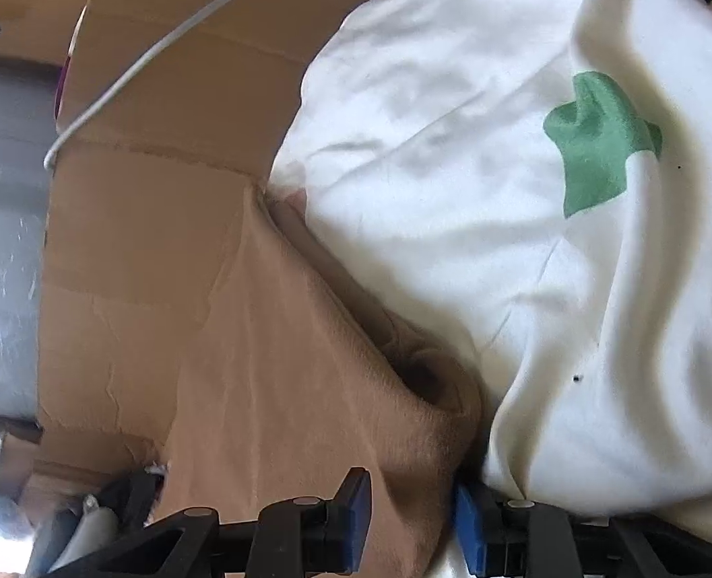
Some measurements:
**What is the true 3D distance from the spot at pixel [421, 206] to the spot at pixel [43, 421]?**
741 mm

**In this picture, how far from the camera is the spot at pixel [421, 206]?**
183 mm

**I want the one farther from the camera, the spot at pixel [215, 213] or the spot at pixel [455, 73].**
The spot at pixel [215, 213]

**Checking: how far is the spot at pixel [77, 202] from my camera right now?**
435 mm

